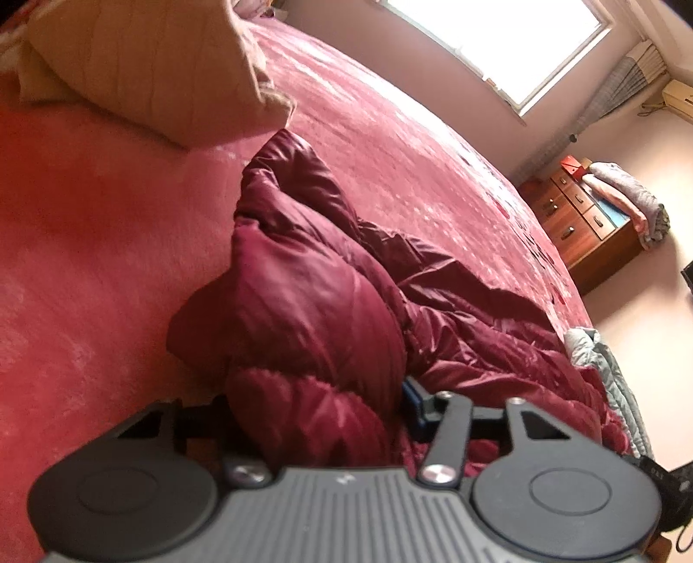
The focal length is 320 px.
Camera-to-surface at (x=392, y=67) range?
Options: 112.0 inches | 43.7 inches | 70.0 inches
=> 70.0 inches
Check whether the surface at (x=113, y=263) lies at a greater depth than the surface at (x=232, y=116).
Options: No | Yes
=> No
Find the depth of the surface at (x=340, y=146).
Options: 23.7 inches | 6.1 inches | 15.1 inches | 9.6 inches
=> 15.1 inches
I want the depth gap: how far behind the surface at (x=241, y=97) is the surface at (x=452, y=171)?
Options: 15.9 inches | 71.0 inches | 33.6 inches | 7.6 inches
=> 15.9 inches
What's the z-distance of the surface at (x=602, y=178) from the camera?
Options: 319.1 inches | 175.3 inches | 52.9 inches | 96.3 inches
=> 52.9 inches
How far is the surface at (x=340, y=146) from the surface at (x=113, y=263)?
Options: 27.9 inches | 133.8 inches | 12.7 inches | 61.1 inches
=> 12.7 inches
